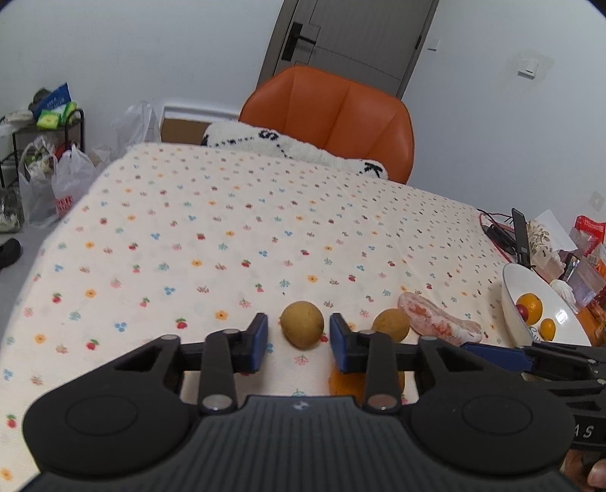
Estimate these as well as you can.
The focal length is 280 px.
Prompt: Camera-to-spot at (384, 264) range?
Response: about 26.9cm

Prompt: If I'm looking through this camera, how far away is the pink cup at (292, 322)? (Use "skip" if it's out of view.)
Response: skip

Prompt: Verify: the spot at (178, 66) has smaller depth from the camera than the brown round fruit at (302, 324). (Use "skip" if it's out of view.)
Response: no

